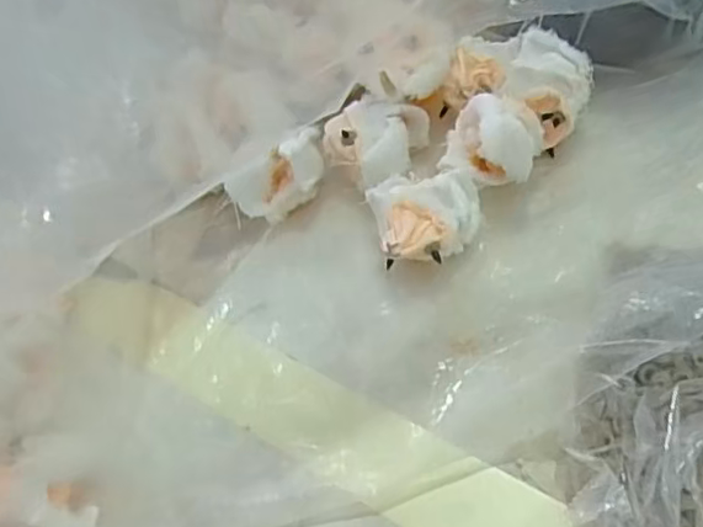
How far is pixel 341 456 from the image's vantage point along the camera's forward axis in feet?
1.114

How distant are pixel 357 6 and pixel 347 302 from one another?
20.5 centimetres

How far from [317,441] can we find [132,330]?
131mm

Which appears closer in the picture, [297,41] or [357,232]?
[357,232]

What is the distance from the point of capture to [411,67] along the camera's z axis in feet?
1.374

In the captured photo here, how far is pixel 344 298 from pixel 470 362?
0.267 ft

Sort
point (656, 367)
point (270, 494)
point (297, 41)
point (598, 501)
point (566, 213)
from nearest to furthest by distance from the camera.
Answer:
point (598, 501) < point (656, 367) < point (270, 494) < point (566, 213) < point (297, 41)

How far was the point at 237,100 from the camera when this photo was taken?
461 millimetres

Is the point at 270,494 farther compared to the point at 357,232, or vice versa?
the point at 357,232

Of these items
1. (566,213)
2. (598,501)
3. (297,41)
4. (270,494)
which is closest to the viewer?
(598,501)

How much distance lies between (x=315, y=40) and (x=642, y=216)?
23.6cm

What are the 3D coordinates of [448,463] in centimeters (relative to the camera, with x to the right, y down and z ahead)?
(4.3, 8.9, 32.4)

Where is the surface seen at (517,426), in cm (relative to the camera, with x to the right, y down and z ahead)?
(7.6, 7.5, 33.1)

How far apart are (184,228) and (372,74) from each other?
149mm

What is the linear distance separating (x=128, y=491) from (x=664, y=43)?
1.208 feet

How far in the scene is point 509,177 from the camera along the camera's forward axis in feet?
1.287

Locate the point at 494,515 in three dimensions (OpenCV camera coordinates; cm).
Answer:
(6.1, 10.8, 30.9)

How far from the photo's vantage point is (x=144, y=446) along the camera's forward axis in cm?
36.7

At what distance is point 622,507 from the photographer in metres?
0.264

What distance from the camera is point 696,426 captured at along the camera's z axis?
291 mm

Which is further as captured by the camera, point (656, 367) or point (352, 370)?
point (352, 370)

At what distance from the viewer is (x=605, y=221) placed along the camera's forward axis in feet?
1.225

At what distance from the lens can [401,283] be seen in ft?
1.275
